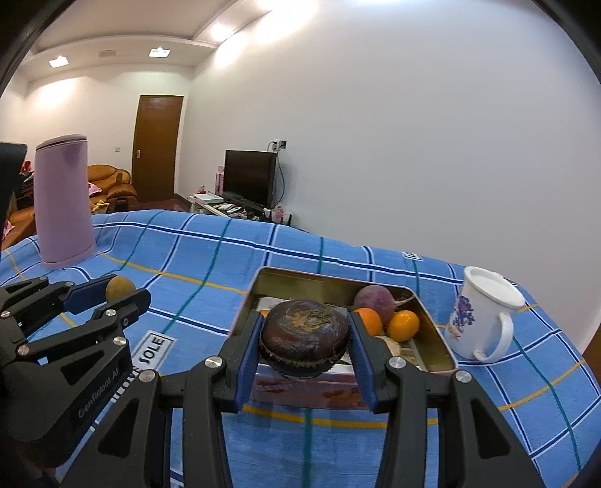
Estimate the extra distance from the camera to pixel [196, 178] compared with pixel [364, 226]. Looks like 169.4 cm.
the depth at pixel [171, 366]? Around 16.6 cm.
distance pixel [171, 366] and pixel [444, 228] My estimate is 119.9 cm.
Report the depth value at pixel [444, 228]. Pixel [444, 228] sits about 99.8 cm away.
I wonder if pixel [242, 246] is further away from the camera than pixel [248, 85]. no
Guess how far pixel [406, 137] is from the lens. Pixel [406, 137] sits about 102.8 cm away.
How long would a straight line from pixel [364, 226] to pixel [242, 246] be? Around 111.2 cm.
